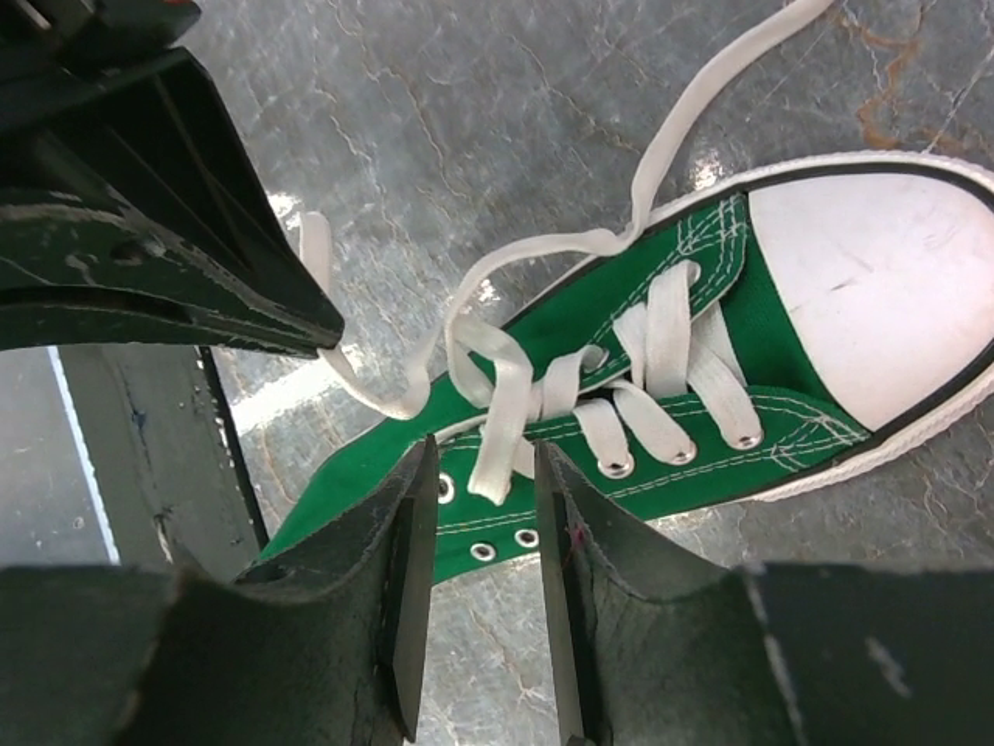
### Tapping the green canvas sneaker at (781, 327) on its left edge sends it which way, toward the centre or away from the centre of the image?
Away from the centre.

### Would a rule saying the gripper must be to the left of the green canvas sneaker at (781, 327), in the camera's view, be satisfied?
Yes.

